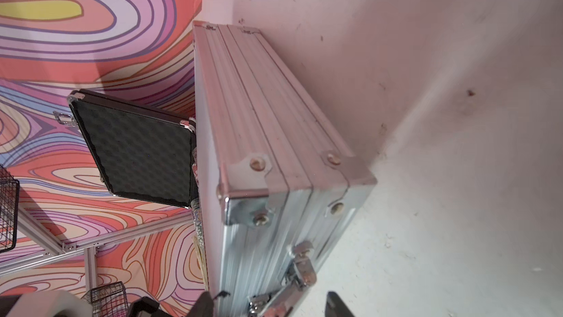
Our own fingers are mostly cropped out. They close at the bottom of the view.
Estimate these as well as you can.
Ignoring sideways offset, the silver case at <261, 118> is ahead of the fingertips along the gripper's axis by 5.0 cm.
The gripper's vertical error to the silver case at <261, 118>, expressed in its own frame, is 6.0 cm up.
